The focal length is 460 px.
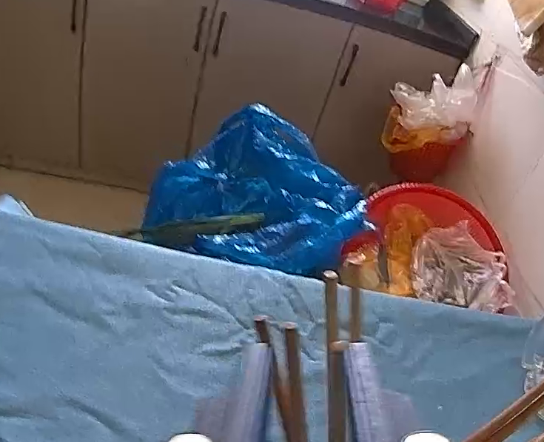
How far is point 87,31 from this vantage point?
1.146 metres

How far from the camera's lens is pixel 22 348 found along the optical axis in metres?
0.320

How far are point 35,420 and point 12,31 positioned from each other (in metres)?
1.267

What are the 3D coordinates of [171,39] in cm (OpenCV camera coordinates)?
(-28.4, -50.0, 116.9)

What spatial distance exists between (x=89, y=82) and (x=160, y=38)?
27.2 centimetres

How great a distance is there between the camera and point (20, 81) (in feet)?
4.095

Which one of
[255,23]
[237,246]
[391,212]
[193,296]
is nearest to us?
[193,296]

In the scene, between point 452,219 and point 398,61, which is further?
point 398,61

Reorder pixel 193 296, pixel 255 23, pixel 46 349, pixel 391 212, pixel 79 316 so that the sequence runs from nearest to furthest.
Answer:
pixel 46 349, pixel 79 316, pixel 193 296, pixel 391 212, pixel 255 23

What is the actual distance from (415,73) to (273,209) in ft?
2.529

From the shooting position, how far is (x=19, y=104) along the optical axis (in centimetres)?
130.2

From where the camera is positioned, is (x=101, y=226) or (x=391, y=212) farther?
(x=101, y=226)

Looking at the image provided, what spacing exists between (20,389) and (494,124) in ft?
3.470

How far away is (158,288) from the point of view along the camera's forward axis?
1.325 ft

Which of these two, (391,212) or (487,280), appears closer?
(487,280)

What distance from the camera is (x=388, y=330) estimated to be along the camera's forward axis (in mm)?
435

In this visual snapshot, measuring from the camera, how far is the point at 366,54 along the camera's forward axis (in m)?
1.182

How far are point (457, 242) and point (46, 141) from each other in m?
1.303

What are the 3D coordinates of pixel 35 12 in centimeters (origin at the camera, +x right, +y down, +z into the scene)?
(-69.8, -60.7, 109.6)

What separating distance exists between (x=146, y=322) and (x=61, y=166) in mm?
1296

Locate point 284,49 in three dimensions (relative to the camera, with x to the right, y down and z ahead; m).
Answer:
(0.029, -0.468, 1.187)

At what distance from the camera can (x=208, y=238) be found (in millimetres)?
645

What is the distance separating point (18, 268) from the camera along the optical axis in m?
0.373
